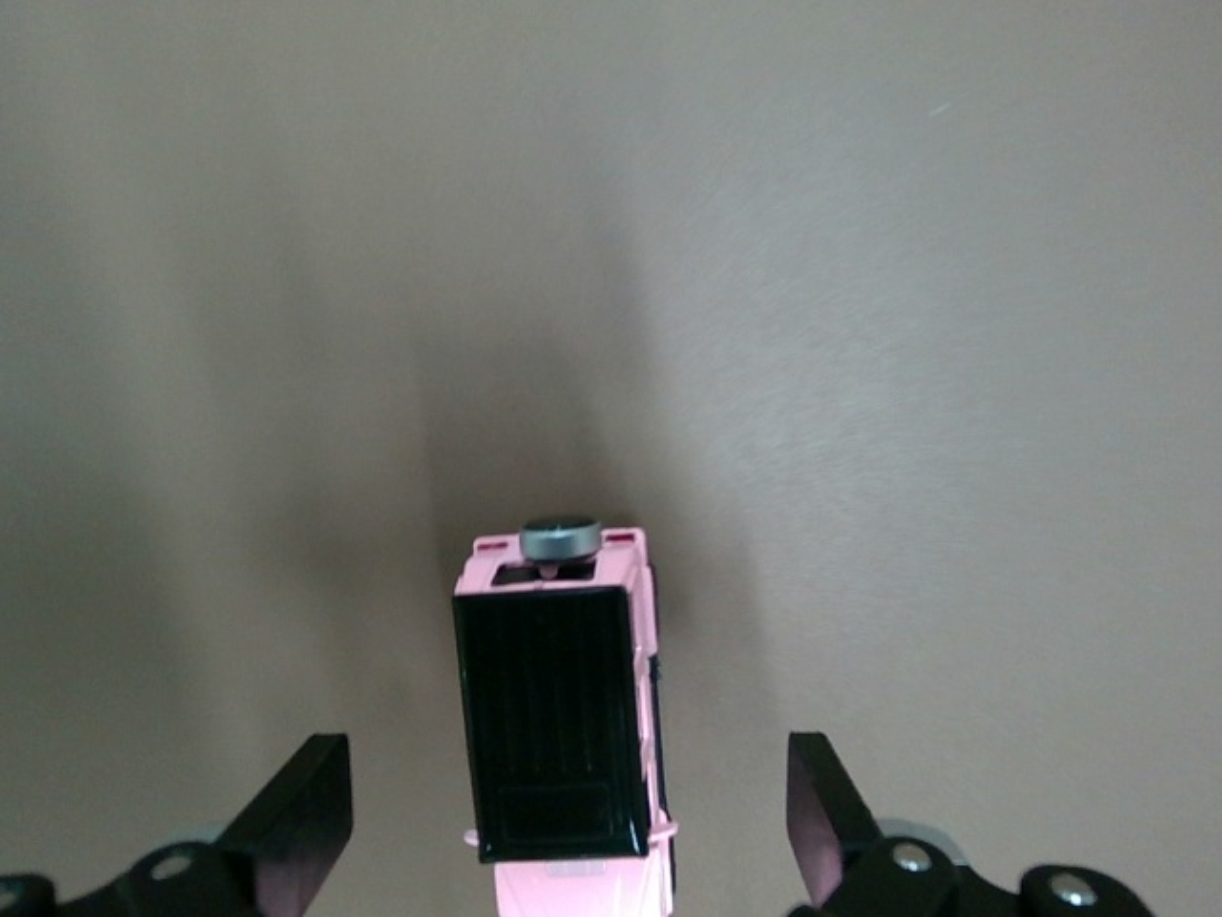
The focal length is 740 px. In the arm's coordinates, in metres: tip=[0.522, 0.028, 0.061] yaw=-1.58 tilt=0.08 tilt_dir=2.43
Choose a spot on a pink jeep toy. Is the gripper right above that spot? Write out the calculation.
Pink jeep toy: at (554, 600)
Spot straight below the gripper: (578, 710)
Error right in the picture ~ -0.005 m
Error up in the picture ~ 0.028 m
Picture right, in the arm's axes = (cos(yaw), sin(yaw)) = (cos(-1.58), sin(-1.58)) = (-0.009, -1.000)
Picture up, in the arm's axes = (-sin(yaw), cos(yaw)) = (1.000, -0.009)
Move = error right * picture right + error up * picture up = -0.005 * (-0.009, -1.000) + 0.028 * (1.000, -0.009) = (0.028, 0.005) m
Target = tip + move = (0.522, 0.028) + (0.028, 0.005) = (0.550, 0.033) m
Length of the move = sqrt(0.028**2 + 0.005**2) = 0.028 m
Lined up (within 0.02 m)? 0.028 >= 0.02, so no
